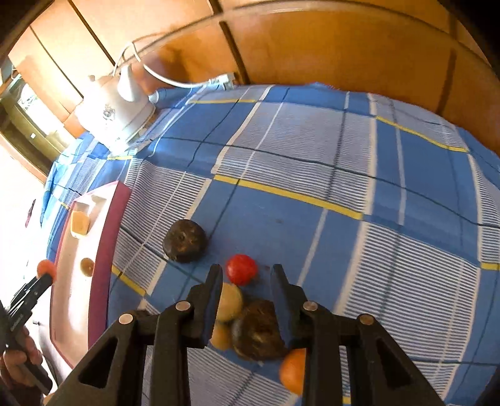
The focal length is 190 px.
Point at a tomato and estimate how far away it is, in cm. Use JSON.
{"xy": [242, 269], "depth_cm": 14.6}
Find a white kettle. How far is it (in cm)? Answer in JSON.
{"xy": [115, 107], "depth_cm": 25.9}
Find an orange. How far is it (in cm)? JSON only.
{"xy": [292, 369], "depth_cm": 9.5}
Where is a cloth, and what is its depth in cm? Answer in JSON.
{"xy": [374, 200], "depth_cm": 15.3}
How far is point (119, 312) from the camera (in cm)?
15.8
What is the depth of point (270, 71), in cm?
27.9
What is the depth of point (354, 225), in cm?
15.1
